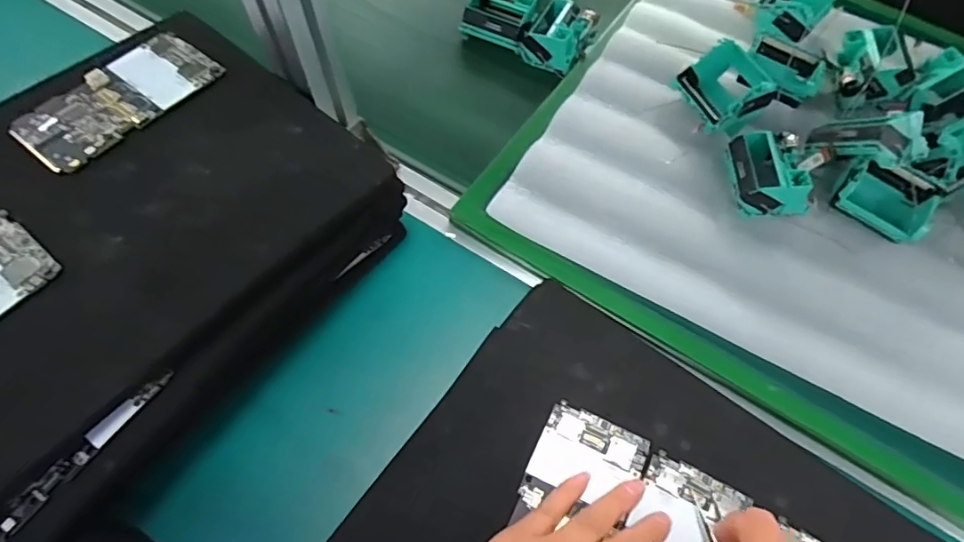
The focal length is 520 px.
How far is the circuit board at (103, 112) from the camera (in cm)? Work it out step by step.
Opposite edges: (30, 153), (195, 46)
True size ≈ 13.6 cm
Apparent size = sqrt((195 - 30)^2 + (153 - 46)^2) = 197 px
Depth = focal length * true size / apparent size = 520 * 13.6 / 197 = 35.9 cm
